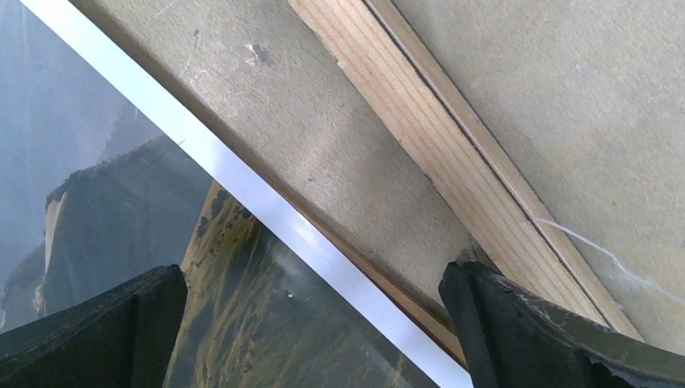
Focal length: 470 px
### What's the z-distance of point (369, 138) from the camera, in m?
About 0.142 metres

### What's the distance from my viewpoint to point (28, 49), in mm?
About 152 millimetres

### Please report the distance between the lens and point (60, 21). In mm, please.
About 146 millimetres

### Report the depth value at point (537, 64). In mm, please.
About 126 millimetres

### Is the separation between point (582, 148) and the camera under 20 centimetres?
Yes

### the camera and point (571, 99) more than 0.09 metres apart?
Yes

